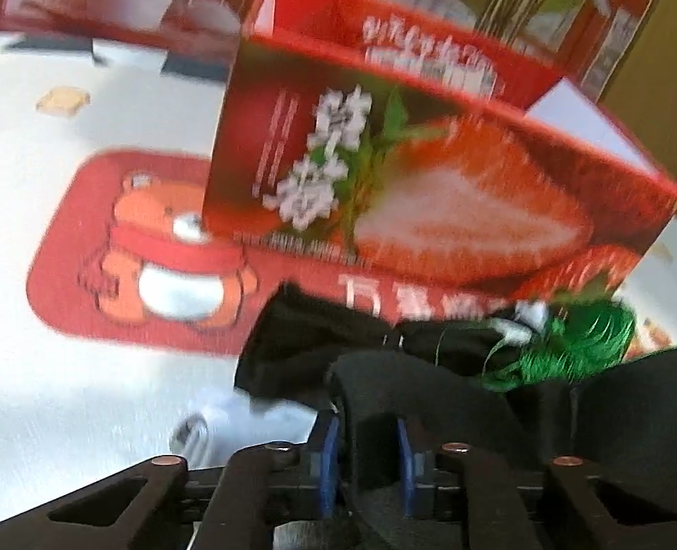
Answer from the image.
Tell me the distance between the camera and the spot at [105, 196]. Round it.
12 inches.

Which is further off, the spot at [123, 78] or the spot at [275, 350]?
The spot at [123, 78].

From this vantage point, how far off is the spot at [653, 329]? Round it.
16 inches.

